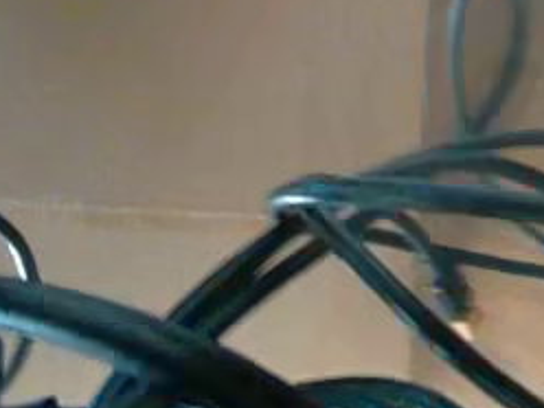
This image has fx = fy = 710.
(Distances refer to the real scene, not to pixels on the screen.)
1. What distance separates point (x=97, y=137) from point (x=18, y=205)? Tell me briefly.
Around 124 mm, point to point.
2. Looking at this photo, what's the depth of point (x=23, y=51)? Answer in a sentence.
I'd estimate 964 mm.
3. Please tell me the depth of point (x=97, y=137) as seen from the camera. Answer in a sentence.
I'd estimate 971 mm.
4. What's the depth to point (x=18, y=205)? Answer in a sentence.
I'd say 962 mm.
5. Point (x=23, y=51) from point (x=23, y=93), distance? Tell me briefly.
Just about 52 mm.
